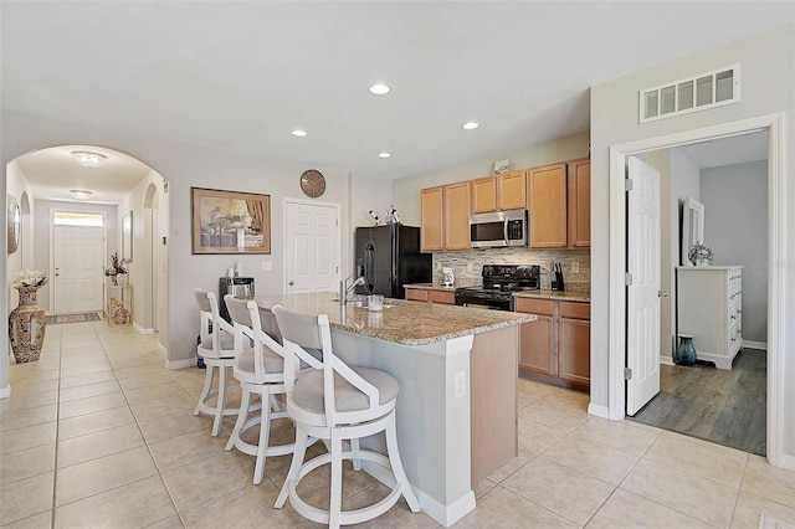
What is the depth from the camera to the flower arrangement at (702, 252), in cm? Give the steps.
Edges: (687, 255), (713, 255)
Physical size parallel to the image plane ≈ 33.1 cm
Size in the image = 713 - 687 = 26 px
Focal length ≈ 380 px
Distance = focal length * physical size / size in the image = 380 * 33.1 / 26 = 483.8 cm
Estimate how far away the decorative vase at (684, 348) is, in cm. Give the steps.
Edges: (686, 335), (686, 365)
Physical size parallel to the image plane ≈ 35.1 cm
Size in the image = 365 - 335 = 30 px
Distance = focal length * physical size / size in the image = 380 * 35.1 / 30 = 444.6 cm
